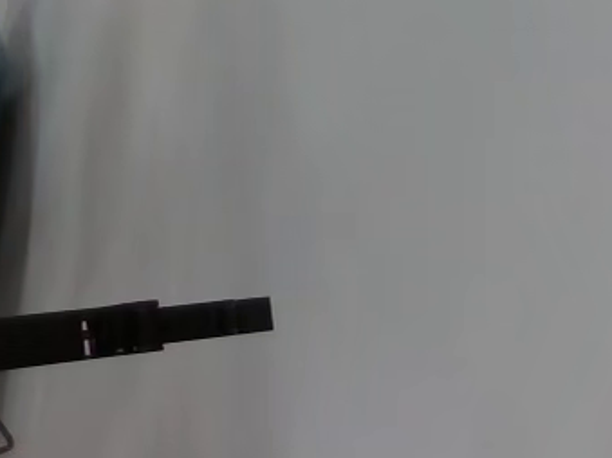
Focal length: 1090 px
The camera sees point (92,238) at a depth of 90.2 cm.
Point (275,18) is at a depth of 71.5 cm.
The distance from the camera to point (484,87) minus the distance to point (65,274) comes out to -39.6 cm.
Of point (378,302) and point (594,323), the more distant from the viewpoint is point (378,302).
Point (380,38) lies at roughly 62.0 cm from the camera.
